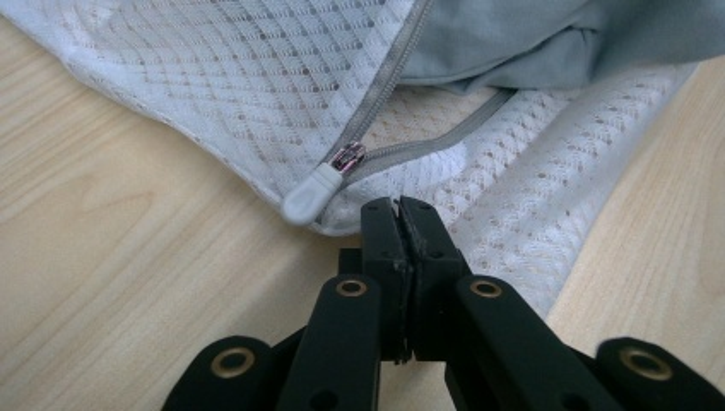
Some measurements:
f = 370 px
From the spot at pixel (x=361, y=172), how far is the bag located at (x=214, y=77) (inches)? Number only.
Answer: 2.6
From the spot at pixel (x=229, y=206), how far is the spot at pixel (x=91, y=84) (inches)? Number only.
Answer: 3.0
From the spot at pixel (x=662, y=65), how far is the spot at pixel (x=165, y=166) (inches)? Number only.
Answer: 7.4
From the spot at pixel (x=423, y=317), how far is the spot at pixel (x=406, y=187) (inches)? Number only.
Answer: 1.8
